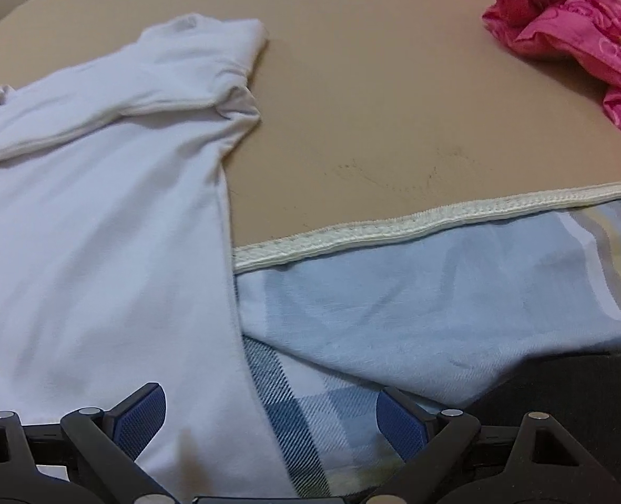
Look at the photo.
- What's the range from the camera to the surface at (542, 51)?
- Around 34.5 centimeters
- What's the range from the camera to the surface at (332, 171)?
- Around 23.9 centimeters
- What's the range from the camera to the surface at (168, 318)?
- Around 18.3 centimeters
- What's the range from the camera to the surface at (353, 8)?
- Around 43.1 centimeters
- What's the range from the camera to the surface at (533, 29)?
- Around 33.5 centimeters
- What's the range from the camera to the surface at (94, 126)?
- Around 26.9 centimeters
